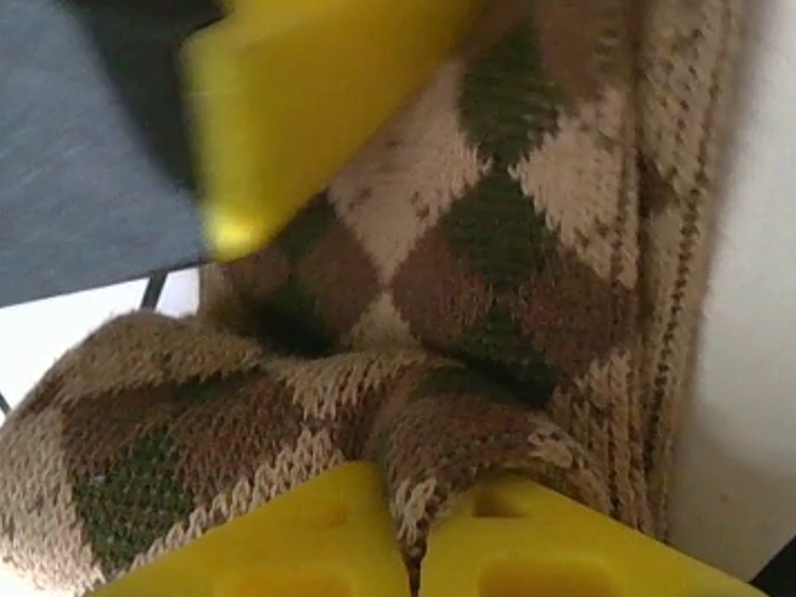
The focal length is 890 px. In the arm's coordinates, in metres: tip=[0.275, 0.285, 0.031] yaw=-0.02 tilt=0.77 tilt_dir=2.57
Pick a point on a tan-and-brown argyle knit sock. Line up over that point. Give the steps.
Tan-and-brown argyle knit sock: pixel (506, 204)
Going straight down, the gripper lands at: (525, 450)
Offset right in the image ≈ 0.003 m
Offset up in the image ≈ 0.032 m
Image right, in the arm's axes = (cos(yaw), sin(yaw)) = (cos(-0.02), sin(-0.02)) = (1.000, -0.020)
Image up, in the arm's axes = (-sin(yaw), cos(yaw)) = (0.020, 1.000)
Move = offset right * image right + offset up * image up = 0.003 * (1.000, -0.020) + 0.032 * (0.020, 1.000) = (0.004, 0.032) m
New position = tip + move = (0.275, 0.285) + (0.004, 0.032) = (0.279, 0.317) m
Distance to move = sqrt(0.004^2 + 0.032^2) = 0.032 m
Lined up to begin with (within 0.02 m)? 0.032 >= 0.02, so no
